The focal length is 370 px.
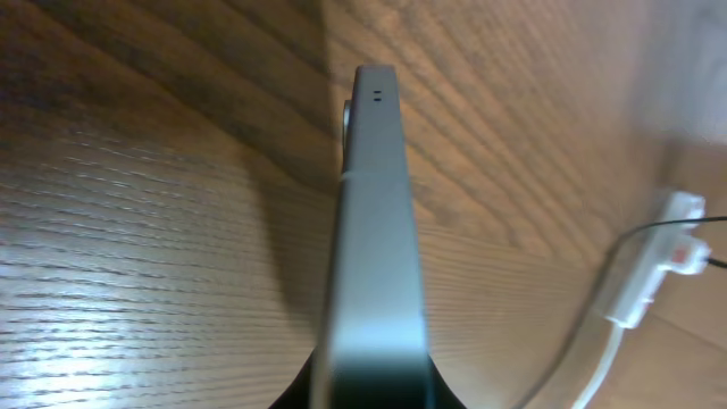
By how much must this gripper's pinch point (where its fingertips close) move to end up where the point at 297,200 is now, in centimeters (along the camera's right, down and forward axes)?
(-2.4, -3.5, 3.9)

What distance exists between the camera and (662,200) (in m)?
0.496

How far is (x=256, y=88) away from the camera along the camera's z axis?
0.111 m

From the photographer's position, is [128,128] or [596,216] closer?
[128,128]

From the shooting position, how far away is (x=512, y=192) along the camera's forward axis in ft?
0.753

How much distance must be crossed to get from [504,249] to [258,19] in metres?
0.209

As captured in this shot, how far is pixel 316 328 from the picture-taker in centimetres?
16.4

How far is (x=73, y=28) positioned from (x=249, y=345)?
115 mm

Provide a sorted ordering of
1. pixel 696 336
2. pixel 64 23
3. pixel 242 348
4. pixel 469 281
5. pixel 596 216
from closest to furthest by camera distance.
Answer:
pixel 64 23, pixel 242 348, pixel 469 281, pixel 596 216, pixel 696 336

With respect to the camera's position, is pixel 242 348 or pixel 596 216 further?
pixel 596 216

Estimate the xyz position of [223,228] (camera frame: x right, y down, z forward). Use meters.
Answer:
(-0.047, 0.008, 0.120)

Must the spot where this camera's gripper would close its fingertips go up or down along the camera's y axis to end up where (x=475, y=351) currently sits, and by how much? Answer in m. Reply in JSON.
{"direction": "down", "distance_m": 0.078}

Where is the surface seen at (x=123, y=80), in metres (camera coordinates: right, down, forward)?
(-0.060, -0.031, 0.090)

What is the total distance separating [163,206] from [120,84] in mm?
34

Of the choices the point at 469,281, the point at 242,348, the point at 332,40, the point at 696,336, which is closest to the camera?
the point at 332,40

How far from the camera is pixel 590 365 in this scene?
575 mm

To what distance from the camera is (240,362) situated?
0.474 feet

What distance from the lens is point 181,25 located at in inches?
3.69

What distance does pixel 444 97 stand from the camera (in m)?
0.162

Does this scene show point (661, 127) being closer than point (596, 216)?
No

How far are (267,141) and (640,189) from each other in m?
0.440

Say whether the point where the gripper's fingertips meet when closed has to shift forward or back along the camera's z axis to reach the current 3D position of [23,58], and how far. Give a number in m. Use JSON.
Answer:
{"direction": "back", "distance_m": 0.017}

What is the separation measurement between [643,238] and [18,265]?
0.622m

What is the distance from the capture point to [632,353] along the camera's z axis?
85.4cm

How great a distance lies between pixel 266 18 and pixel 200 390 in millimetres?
131

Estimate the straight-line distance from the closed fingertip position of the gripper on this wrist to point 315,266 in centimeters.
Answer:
6.0

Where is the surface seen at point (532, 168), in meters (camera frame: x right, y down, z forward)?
(0.105, -0.023, 0.234)
